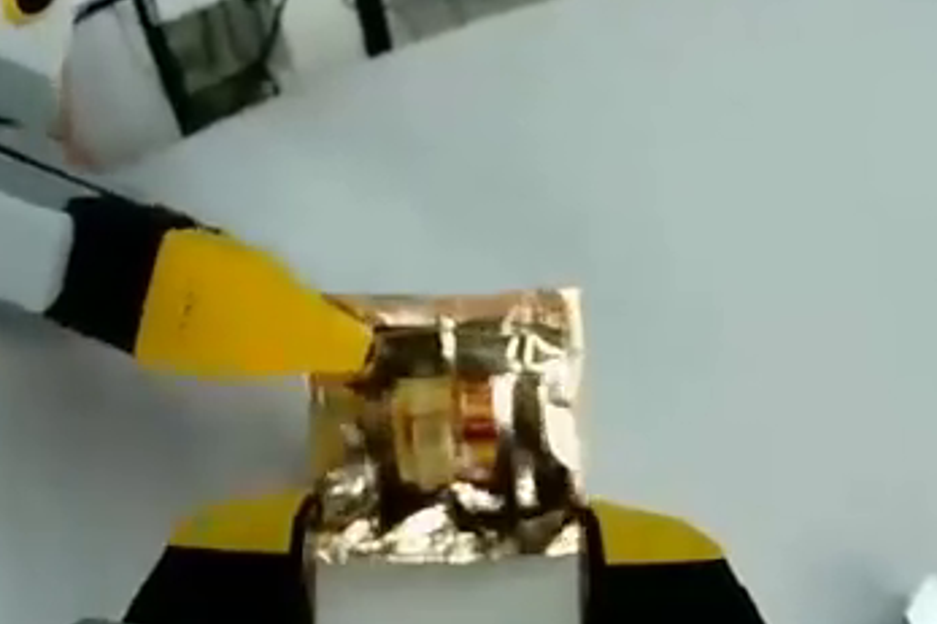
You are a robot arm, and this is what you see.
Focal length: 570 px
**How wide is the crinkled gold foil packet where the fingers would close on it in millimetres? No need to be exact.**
57 mm

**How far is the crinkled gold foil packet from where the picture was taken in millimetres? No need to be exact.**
114 mm

